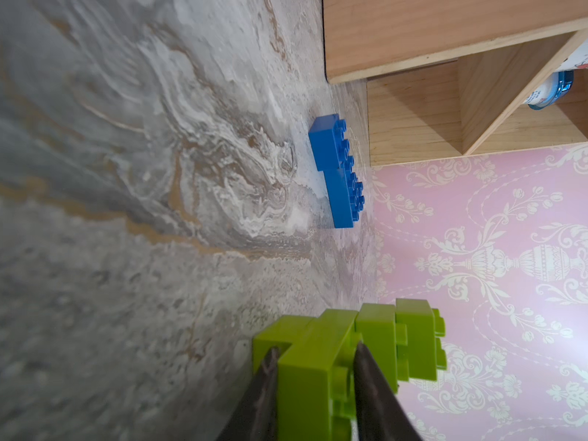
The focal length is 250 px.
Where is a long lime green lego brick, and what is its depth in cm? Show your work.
Position in the image: (314, 394)
Edges: (278, 373), (351, 377)
Apparent size = √((351 - 278)² + (377 - 373)²) = 73 px
Actual size ≈ 2.4 cm
Distance = focal length · actual size / apparent size = 250 · 2.4 / 73 = 8.2 cm
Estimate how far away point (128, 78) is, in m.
0.06
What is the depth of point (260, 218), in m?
0.12
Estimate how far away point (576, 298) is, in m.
0.56
